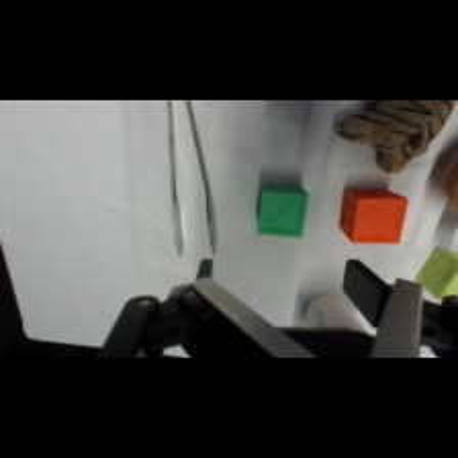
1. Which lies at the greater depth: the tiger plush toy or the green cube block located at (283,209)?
green cube block
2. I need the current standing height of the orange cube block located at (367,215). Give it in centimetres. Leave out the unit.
5.2
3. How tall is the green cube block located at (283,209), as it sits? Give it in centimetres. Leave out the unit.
5.1
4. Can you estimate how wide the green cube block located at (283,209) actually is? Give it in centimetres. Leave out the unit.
5.4
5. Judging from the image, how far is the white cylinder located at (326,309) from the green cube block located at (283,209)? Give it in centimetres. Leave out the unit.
16.9
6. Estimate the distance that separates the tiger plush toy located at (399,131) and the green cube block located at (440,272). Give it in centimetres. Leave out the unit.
20.9
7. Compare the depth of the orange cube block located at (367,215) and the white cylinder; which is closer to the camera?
orange cube block
